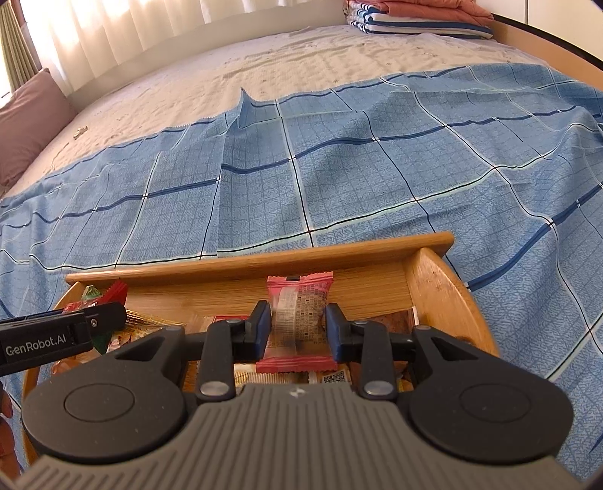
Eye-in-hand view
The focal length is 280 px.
est. distance the pink wrapped snack located at <300, 313> to the surface at <373, 443>: 4.1in
lens-to-surface at <247, 55> distance: 31.6in
the surface at <280, 256> distance from lens: 8.0in
